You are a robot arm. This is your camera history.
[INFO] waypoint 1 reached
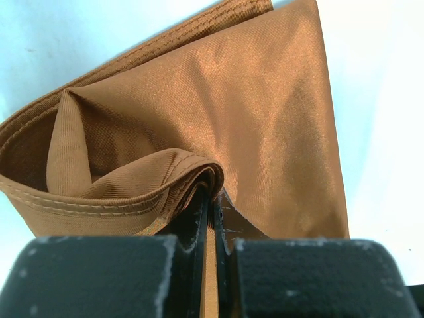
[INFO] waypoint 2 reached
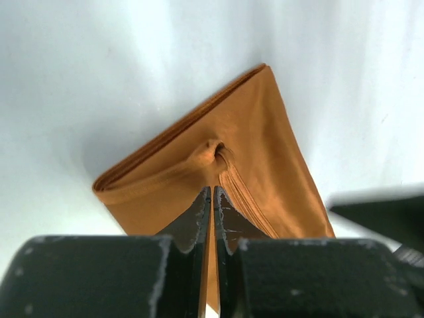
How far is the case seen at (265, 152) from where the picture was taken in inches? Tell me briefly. About 8.7 in from the camera.
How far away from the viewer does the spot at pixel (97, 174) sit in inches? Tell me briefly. About 6.1 in from the camera.
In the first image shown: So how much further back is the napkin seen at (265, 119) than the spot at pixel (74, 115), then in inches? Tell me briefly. I'd say 1.9 in.
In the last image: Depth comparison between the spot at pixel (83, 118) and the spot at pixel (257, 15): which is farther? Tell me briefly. The more distant is the spot at pixel (257, 15).
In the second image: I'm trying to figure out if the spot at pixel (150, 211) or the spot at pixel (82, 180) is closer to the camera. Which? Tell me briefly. The spot at pixel (82, 180), I think.
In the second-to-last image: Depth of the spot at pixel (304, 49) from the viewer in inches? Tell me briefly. 6.2 in.
